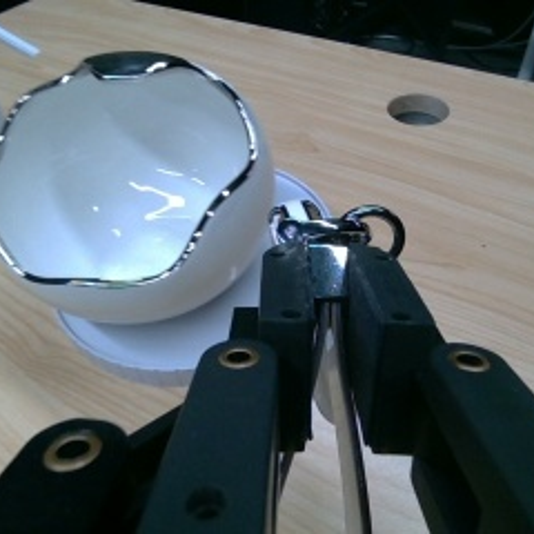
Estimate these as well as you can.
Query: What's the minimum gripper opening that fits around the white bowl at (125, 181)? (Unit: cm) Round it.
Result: 12 cm
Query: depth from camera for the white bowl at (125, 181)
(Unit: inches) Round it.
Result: About 11 in.
